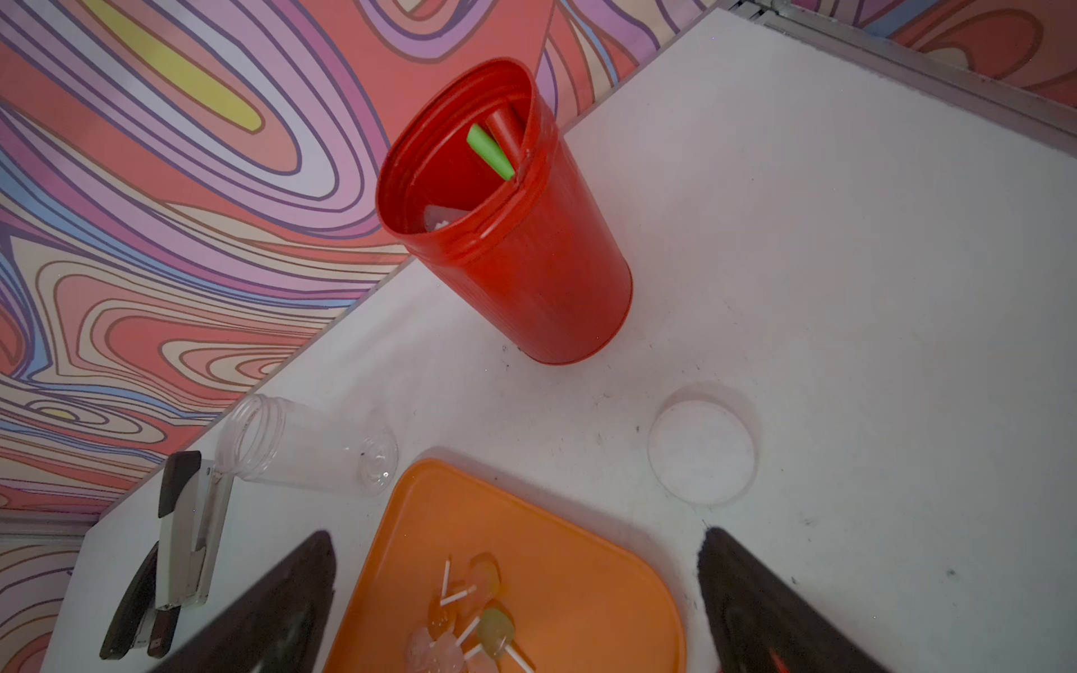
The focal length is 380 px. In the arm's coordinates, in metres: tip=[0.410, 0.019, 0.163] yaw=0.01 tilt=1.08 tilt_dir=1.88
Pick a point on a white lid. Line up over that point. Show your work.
White lid: at (702, 451)
Spot straight below the gripper: (652, 566)
Offset right in the image ≈ 0.038 m
Offset up in the image ≈ 0.051 m
Image right, in the arm's axes = (cos(yaw), sin(yaw)) = (cos(0.01), sin(0.01)) = (1.000, 0.010)
Image up, in the arm's axes = (-sin(yaw), cos(yaw)) = (-0.010, 1.000)
Move = offset right × image right + offset up × image up = 0.038 × (1.000, 0.010) + 0.051 × (-0.010, 1.000) = (0.037, 0.051) m
New position = tip + move = (0.410, 0.019) + (0.037, 0.051) = (0.447, 0.070) m
Distance to move = √(0.037² + 0.051²) = 0.063 m
Lined up before moving (within 0.02 m)? 0.063 ≥ 0.02, so no
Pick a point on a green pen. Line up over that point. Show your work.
Green pen: at (488, 152)
Spot straight below the gripper: (652, 566)
Offset right in the image ≈ -0.041 m
Offset up in the image ≈ 0.211 m
Image right, in the arm's axes = (cos(yaw), sin(yaw)) = (cos(0.01), sin(0.01)) = (1.000, 0.010)
Image up, in the arm's axes = (-sin(yaw), cos(yaw)) = (-0.010, 1.000)
Move = offset right × image right + offset up × image up = -0.041 × (1.000, 0.010) + 0.211 × (-0.010, 1.000) = (-0.043, 0.211) m
New position = tip + move = (0.410, 0.019) + (-0.043, 0.211) = (0.367, 0.230) m
Distance to move = √((-0.043)² + 0.211²) = 0.215 m
Lined up before moving (within 0.02 m)? 0.215 ≥ 0.02, so no
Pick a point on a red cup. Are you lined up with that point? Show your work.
Red cup: at (512, 234)
Spot straight below the gripper: (652, 566)
Offset right in the image ≈ -0.017 m
Offset up in the image ≈ 0.126 m
Image right, in the arm's axes = (cos(yaw), sin(yaw)) = (cos(0.01), sin(0.01)) = (1.000, 0.010)
Image up, in the arm's axes = (-sin(yaw), cos(yaw)) = (-0.010, 1.000)
Move = offset right × image right + offset up × image up = -0.017 × (1.000, 0.010) + 0.126 × (-0.010, 1.000) = (-0.018, 0.126) m
New position = tip + move = (0.410, 0.019) + (-0.018, 0.126) = (0.392, 0.145) m
Distance to move = √((-0.018)² + 0.126²) = 0.127 m
Lined up (within 0.02 m)? 0.127 ≥ 0.02, so no
